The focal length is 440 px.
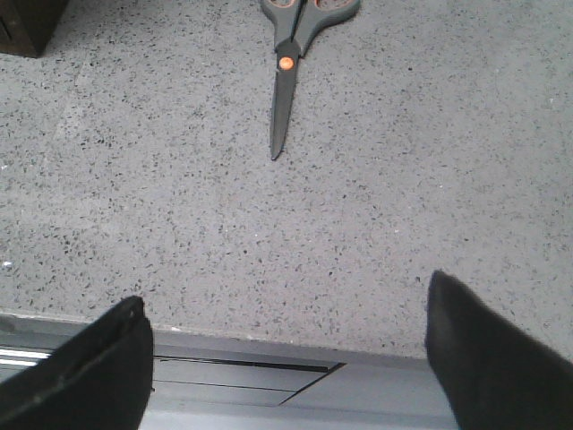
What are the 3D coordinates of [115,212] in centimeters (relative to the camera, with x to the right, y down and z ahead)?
(-9.9, 0.5, 26.0)

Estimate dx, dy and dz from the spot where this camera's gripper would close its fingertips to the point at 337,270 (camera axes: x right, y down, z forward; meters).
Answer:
(0.029, 0.007, 0.144)

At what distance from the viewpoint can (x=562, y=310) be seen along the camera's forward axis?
0.876 ft

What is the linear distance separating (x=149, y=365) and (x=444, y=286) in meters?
0.08

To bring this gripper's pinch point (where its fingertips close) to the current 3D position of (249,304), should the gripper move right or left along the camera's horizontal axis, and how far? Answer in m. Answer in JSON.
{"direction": "left", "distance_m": 0.022}

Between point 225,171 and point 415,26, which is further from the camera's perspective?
point 415,26

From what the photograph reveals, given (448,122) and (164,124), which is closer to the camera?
(164,124)

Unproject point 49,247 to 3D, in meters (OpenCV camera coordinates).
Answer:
(-0.130, 0.024, 0.246)

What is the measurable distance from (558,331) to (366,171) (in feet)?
0.48

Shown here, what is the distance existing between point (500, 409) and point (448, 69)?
1.041 feet

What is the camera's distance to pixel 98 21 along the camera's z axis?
327mm

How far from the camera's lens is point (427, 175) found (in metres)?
0.30

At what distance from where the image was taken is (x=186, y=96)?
12.05 inches

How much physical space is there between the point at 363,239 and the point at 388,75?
141 millimetres

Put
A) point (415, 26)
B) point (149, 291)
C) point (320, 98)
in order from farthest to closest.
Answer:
1. point (415, 26)
2. point (320, 98)
3. point (149, 291)

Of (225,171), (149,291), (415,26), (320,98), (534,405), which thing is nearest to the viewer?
(534,405)

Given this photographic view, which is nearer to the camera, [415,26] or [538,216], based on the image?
[538,216]

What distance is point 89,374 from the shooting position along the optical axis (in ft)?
0.27

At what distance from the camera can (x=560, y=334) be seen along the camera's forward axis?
259mm

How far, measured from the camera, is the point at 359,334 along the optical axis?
245 millimetres

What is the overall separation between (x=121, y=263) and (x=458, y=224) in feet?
0.68

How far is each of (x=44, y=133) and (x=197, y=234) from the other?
0.12m

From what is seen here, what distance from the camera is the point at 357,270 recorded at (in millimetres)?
262

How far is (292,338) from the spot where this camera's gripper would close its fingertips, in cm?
12.9

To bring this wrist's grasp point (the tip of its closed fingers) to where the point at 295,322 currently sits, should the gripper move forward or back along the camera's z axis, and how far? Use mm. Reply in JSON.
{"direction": "forward", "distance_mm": 127}

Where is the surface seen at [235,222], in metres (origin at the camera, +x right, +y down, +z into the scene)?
(-0.030, 0.011, 0.266)

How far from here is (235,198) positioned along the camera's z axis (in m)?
0.27
